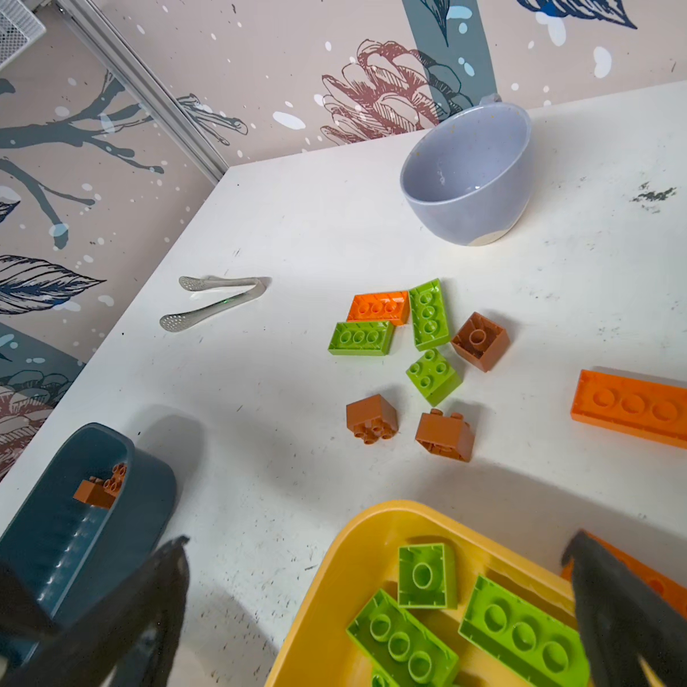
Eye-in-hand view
Q1. Suppose the green square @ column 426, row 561 and the green brick @ column 533, row 642 trade spots. Would the green square then be the one farther left in the image? Format: JSON
A1. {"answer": "no"}

Q2. Tapping the green brick @ column 533, row 642 on its right edge sends it which way, toward the centre or away from the centre of the image? Format: JSON
A2. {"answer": "toward the centre"}

Q3. If the gripper moved a little to the left in this view, would it get closer to the small brown lego @ column 445, row 435? Format: JSON
A3. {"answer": "no"}

Q4. Calling sorted(objects, key=lambda o: o.y) on pixel coordinates with y pointing down, which is last, the small brown lego @ column 445, row 435 or the green square? Format: JSON
A4. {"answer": "the green square"}

